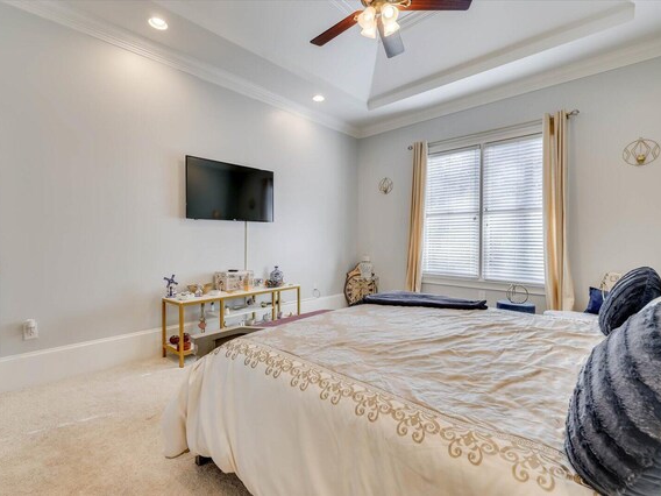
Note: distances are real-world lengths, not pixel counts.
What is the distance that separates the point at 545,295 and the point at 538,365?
106 inches

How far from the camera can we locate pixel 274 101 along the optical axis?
4101mm

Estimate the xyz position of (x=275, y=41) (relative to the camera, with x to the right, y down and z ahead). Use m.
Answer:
(-0.55, -2.03, 3.19)

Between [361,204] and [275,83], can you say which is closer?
[275,83]

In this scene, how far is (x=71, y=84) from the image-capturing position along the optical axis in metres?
2.61

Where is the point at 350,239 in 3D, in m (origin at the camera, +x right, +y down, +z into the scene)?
(0.32, -0.14, 5.32)

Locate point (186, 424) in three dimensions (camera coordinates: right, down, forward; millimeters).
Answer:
(-685, 838, 1523)

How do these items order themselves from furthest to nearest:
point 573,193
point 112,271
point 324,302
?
point 324,302, point 573,193, point 112,271

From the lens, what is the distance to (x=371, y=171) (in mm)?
5180

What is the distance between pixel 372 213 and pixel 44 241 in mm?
3993

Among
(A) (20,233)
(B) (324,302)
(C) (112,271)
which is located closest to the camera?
(A) (20,233)

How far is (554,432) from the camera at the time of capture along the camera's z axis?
86 cm

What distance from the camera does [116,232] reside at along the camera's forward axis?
9.44 feet

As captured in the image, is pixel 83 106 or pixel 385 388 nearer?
pixel 385 388

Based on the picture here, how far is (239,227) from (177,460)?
2.56m

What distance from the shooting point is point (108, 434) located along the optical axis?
73.1 inches

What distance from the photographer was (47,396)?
228 cm

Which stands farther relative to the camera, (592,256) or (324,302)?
(324,302)

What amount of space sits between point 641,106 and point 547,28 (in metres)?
1.14

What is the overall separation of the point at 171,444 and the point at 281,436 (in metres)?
0.75

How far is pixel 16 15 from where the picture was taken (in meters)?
2.37

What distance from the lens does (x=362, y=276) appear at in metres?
5.09

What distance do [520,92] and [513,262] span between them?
1931 mm
